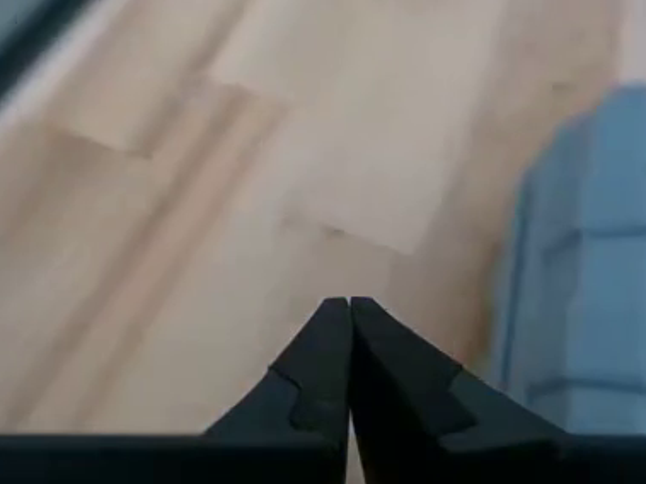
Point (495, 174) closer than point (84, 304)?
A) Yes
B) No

B

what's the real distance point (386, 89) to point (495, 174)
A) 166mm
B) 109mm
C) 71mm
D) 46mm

D

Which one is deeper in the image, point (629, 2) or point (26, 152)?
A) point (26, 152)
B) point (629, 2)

B

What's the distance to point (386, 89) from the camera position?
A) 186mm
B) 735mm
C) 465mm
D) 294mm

A

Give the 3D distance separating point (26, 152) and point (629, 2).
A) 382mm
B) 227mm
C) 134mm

B

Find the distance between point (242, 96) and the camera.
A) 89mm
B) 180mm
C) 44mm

B

